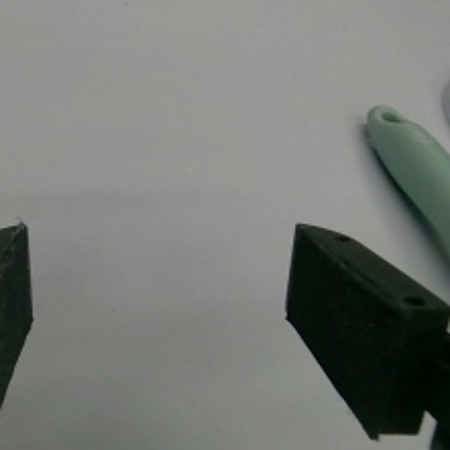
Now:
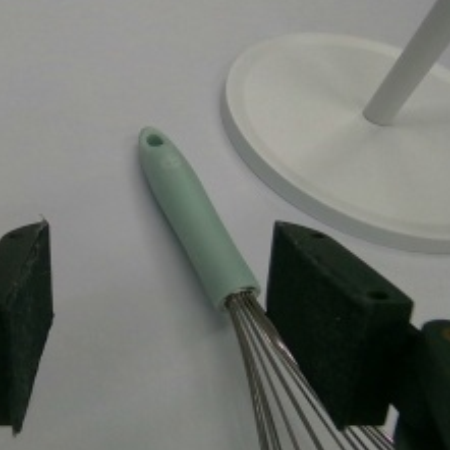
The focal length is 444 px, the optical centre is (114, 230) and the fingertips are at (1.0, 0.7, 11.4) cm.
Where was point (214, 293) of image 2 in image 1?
out of view
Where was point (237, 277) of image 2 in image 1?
out of view
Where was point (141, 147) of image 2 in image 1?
[372, 123]
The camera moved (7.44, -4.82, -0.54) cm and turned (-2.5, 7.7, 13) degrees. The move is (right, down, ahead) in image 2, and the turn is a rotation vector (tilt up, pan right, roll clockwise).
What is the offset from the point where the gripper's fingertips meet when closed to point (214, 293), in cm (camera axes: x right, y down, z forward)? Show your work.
Match in image 1: out of view, so can't triangulate
Depth by eye ≈ 19.1 cm
Right of the camera = (x − centre x) × depth ÷ focal length = (214 − 114) × 19.1 ÷ 444 = 4.3 cm
Down from the camera = (y − centre y) × depth ÷ focal length = (293 − 230) × 19.1 ÷ 444 = 2.7 cm
From the fingertips = (right, down, depth) − fingertips = (4.3, 2.7, 19.1) − (1.0, 0.7, 11.4) = (3.3, 2.0, 7.7) cm
Between the fingers? no
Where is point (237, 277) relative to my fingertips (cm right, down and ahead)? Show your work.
Match in image 1: out of view, so can't triangulate
Depth by eye ≈ 18.7 cm
Right of the camera = (x − centre x) × depth ÷ focal length = (237 − 114) × 18.7 ÷ 444 = 5.2 cm
Down from the camera = (y − centre y) × depth ÷ focal length = (277 − 230) × 18.7 ÷ 444 = 2.0 cm
From the fingertips = (right, down, depth) − fingertips = (5.2, 2.0, 18.7) − (1.0, 0.7, 11.4) = (4.2, 1.3, 7.3) cm
Between the fingers? no
